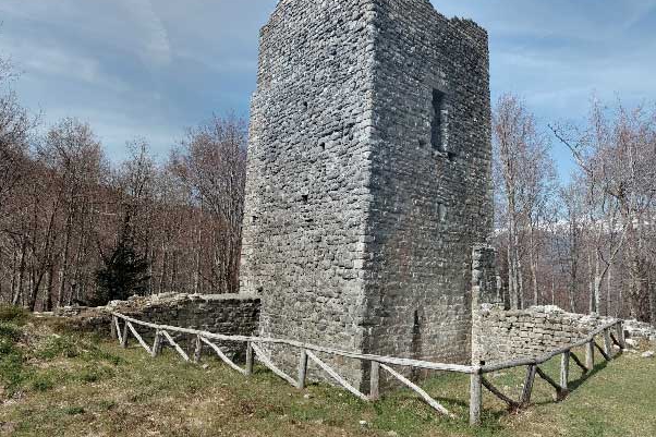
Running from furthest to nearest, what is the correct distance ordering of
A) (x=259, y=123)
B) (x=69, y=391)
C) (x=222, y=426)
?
(x=259, y=123)
(x=69, y=391)
(x=222, y=426)

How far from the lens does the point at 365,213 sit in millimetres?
9534

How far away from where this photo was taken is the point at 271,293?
12.1m

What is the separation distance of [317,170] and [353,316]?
3.81m

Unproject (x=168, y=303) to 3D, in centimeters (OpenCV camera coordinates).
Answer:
(-481, 256, 1335)

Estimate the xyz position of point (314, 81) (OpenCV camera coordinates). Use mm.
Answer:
(-344, -3727, 11502)

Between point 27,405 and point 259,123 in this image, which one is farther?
point 259,123

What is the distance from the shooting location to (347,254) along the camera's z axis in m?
9.79

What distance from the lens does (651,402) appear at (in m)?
8.11

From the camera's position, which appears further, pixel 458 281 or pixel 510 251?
pixel 510 251

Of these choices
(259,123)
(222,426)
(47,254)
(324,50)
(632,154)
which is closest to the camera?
(222,426)

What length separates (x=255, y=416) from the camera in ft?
22.7

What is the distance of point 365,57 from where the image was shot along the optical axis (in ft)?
33.1

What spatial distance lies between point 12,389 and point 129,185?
2053cm

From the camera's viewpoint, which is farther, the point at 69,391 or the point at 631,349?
the point at 631,349

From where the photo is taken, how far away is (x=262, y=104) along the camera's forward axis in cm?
1531

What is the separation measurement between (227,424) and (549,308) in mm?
11701

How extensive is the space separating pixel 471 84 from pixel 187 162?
67.4ft

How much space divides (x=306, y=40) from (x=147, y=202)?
60.3 ft

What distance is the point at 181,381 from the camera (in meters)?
8.53

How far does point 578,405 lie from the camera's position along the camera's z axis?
7.80 metres

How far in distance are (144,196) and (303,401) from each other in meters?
21.8

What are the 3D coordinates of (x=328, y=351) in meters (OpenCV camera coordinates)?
(0.03, 2.51, 8.15)
